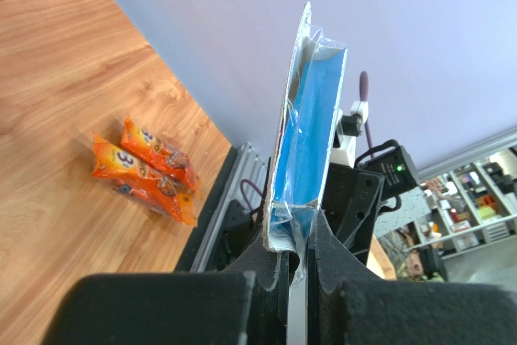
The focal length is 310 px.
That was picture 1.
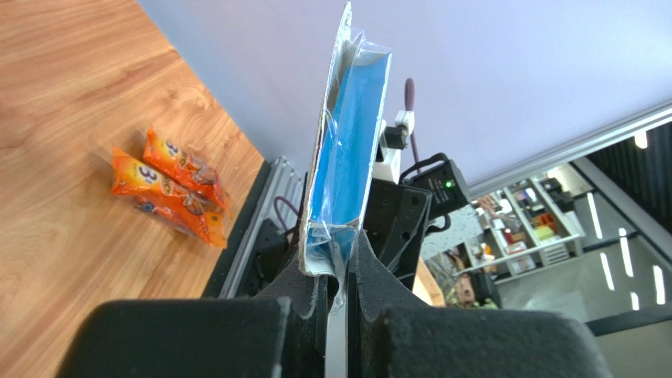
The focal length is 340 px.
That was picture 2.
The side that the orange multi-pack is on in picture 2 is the left.
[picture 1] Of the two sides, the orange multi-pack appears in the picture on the left.
